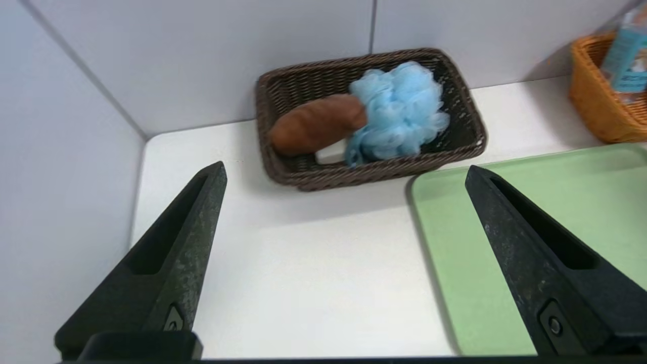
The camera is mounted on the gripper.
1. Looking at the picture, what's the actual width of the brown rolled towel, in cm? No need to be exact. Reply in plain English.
Looks like 6 cm.
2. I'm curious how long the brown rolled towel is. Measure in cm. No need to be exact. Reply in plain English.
It comes to about 13 cm.
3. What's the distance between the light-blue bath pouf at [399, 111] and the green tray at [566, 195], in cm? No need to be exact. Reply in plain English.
Close to 29 cm.
